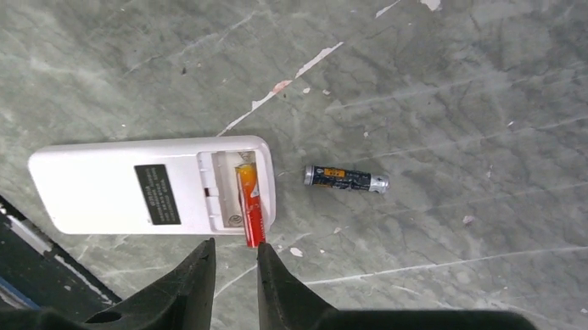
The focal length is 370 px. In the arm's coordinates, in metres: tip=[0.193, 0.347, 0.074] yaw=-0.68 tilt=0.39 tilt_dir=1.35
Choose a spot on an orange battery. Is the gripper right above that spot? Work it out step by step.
Orange battery: pixel (249, 194)
Where the gripper would land: (253, 197)
Offset right in the picture ≈ -0.002 m
Offset up in the picture ≈ 0.001 m
Picture right, in the arm's axes = (cos(yaw), sin(yaw)) = (cos(-0.68), sin(-0.68)) = (0.778, -0.629)
Picture up, in the arm's axes = (-sin(yaw), cos(yaw)) = (0.629, 0.778)
Move = offset right × picture right + offset up × picture up = -0.002 × (0.778, -0.629) + 0.001 × (0.629, 0.778) = (-0.001, 0.002) m
New position = tip + move = (0.193, 0.347) + (-0.001, 0.002) = (0.192, 0.349) m
Length of the move = √((-0.001)² + 0.002²) = 0.002 m
Lined up (within 0.02 m)? 0.002 < 0.02, so yes
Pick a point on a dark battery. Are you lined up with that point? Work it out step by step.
Dark battery: pixel (338, 178)
Where the gripper would land: (253, 197)
Offset right in the picture ≈ 0.041 m
Offset up in the picture ≈ 0.009 m
Picture right, in the arm's axes = (cos(yaw), sin(yaw)) = (cos(-0.68), sin(-0.68)) = (0.778, -0.629)
Picture up, in the arm's axes = (-sin(yaw), cos(yaw)) = (0.629, 0.778)
Move = offset right × picture right + offset up × picture up = 0.041 × (0.778, -0.629) + 0.009 × (0.629, 0.778) = (0.038, -0.019) m
New position = tip + move = (0.193, 0.347) + (0.038, -0.019) = (0.231, 0.328) m
Length of the move = √(0.038² + (-0.019)²) = 0.042 m
Lined up (within 0.02 m)? 0.042 ≥ 0.02, so no
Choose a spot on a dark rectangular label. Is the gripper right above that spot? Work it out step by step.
Dark rectangular label: pixel (154, 180)
Where the gripper would land: (253, 197)
Offset right in the picture ≈ -0.052 m
Offset up in the picture ≈ 0.006 m
Picture right, in the arm's axes = (cos(yaw), sin(yaw)) = (cos(-0.68), sin(-0.68)) = (0.778, -0.629)
Picture up, in the arm's axes = (-sin(yaw), cos(yaw)) = (0.629, 0.778)
Move = offset right × picture right + offset up × picture up = -0.052 × (0.778, -0.629) + 0.006 × (0.629, 0.778) = (-0.037, 0.037) m
New position = tip + move = (0.193, 0.347) + (-0.037, 0.037) = (0.156, 0.384) m
Length of the move = √((-0.037)² + 0.037²) = 0.052 m
Lined up (within 0.02 m)? 0.052 ≥ 0.02, so no
